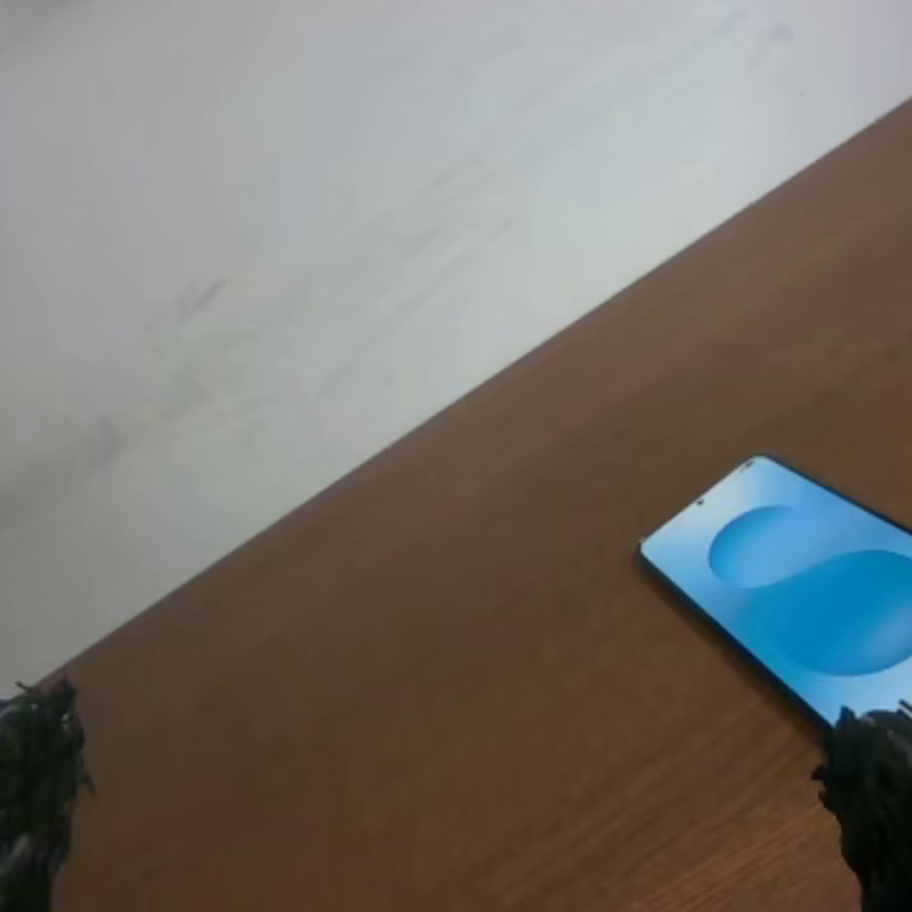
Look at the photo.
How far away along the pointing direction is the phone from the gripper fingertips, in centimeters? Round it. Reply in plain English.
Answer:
The approach depth from the fingertips to the phone is about 15 cm.
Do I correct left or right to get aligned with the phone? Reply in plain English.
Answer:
To bring the tool in line with the phone, nudge it right.
